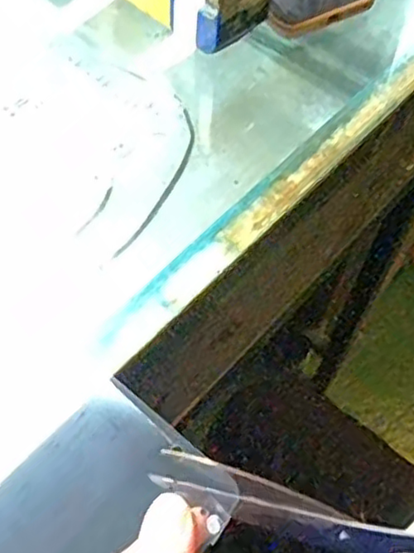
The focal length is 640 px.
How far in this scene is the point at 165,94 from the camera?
59.0 cm

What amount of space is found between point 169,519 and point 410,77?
0.304 metres

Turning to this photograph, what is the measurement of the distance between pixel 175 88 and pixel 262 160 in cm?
11.0

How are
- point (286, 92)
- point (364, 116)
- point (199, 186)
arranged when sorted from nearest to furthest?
1. point (364, 116)
2. point (199, 186)
3. point (286, 92)

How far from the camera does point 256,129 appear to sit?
603 mm

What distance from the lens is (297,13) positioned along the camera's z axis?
0.705m

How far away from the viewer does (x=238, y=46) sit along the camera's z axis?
25.20 inches

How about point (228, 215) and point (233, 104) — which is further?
point (233, 104)

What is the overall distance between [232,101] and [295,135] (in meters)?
0.070

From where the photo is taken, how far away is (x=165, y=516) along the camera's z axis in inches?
9.34

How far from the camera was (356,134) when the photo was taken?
378mm

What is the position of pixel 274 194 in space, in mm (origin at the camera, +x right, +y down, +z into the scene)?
(37, -45, 351)

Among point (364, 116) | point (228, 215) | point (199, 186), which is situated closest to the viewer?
point (228, 215)

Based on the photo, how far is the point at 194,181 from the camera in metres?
0.571

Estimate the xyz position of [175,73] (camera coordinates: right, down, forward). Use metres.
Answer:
(-0.030, -0.196, 0.604)

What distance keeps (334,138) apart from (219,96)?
0.878 feet

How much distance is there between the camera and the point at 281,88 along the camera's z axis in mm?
632

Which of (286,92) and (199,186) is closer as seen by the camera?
(199,186)

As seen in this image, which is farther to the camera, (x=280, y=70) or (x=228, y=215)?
(x=280, y=70)

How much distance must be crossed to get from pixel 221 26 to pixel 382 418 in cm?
92.1

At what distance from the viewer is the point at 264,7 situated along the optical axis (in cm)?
39.7

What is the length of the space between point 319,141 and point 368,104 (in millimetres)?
44

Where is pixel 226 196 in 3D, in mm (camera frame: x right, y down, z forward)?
(17, -71, 565)
